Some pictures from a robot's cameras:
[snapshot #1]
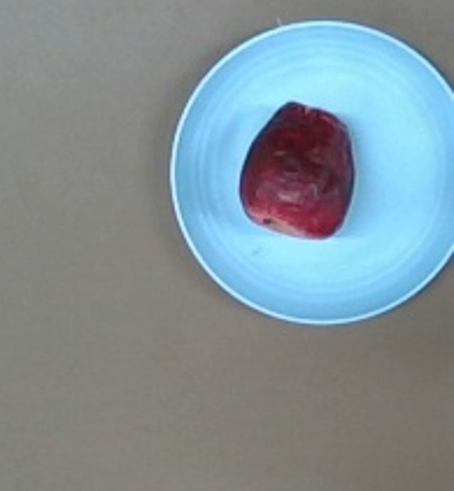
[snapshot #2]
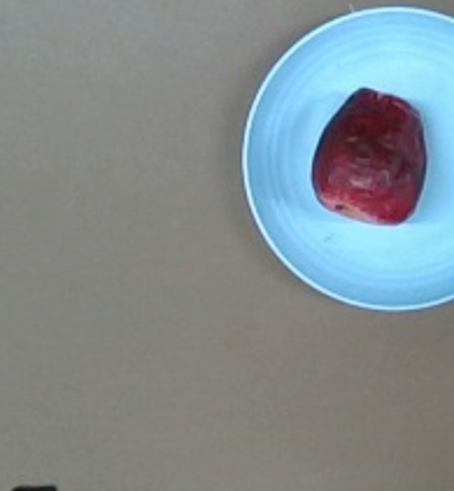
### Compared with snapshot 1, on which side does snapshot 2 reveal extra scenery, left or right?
left

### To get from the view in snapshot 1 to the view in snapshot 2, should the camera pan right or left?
left

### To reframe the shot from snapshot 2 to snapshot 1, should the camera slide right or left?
right

